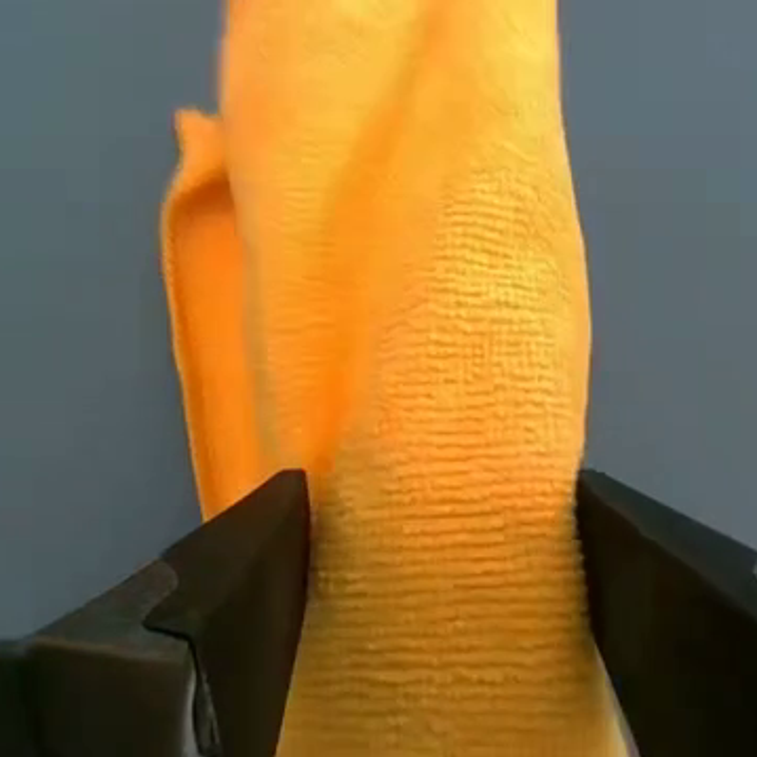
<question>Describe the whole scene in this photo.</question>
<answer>A bright orange-yellow cloth with a ribbed texture lies between two dark gripper jaws at the bottom of the view. Part of the cloth is folded over along its left side. The background is a plain blue-grey surface.</answer>
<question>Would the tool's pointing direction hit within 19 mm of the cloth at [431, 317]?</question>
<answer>nope</answer>
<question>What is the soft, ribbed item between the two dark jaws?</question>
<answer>An orange-yellow cloth</answer>
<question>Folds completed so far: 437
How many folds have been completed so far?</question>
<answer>437 folds</answer>
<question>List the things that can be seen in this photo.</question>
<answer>Orange-yellow cloth, two dark gripper jaws, blue-grey surface</answer>
